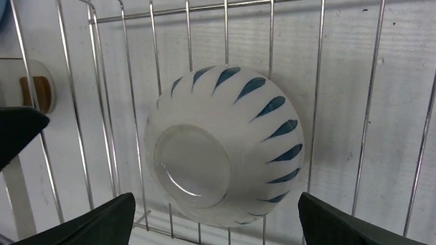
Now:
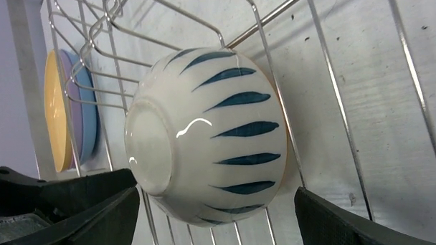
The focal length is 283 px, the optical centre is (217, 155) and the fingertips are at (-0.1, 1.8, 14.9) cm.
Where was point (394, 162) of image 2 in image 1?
[393, 138]
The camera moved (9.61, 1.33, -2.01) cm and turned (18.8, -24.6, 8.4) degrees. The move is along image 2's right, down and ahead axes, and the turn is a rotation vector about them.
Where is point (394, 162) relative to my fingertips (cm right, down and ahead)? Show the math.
Same point in image 1: (393, 138)
Lens distortion: small
Without the rotation = (393, 138) rotated by (-18.8, 24.6, -8.4) degrees = (653, 197)
Disparity in x = 653 - 394 = 259 px
Pixels from centre = 653 - 217 = 436 px
Depth = (focal length * move right - pixels from centre * move ahead) / disparity = (283 * 9.61 - 436 * (-2.01)) / 259 = (2719.63 - (-876.36)) / 259 = 3595.99 / 259 = 13.9 cm
Right of the camera = (x - centre x) * depth / focal length = (394 - 217) * 13.9 / 283 = 8.7 cm
Down from the camera = (y - centre y) * depth / focal length = (162 - 155) * 13.9 / 283 = 0.3 cm
From the fingertips = (right, down, depth) - fingertips = (8.7, 0.3, 13.9) - (-0.1, 1.8, 14.9) = (8.8, -1.5, -1.0) cm
Between the fingers? no
